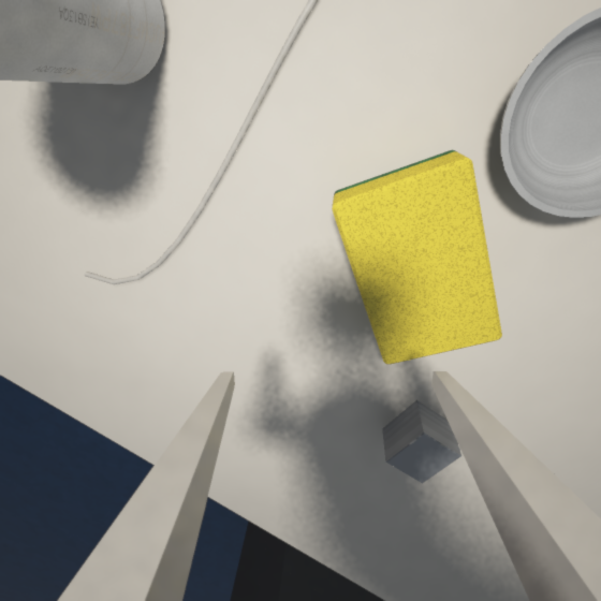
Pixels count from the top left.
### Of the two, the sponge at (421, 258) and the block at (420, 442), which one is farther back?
block

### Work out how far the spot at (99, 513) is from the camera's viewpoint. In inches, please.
81.2

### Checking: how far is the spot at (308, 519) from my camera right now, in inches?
13.7

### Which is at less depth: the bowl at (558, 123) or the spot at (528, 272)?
bowl at (558, 123)

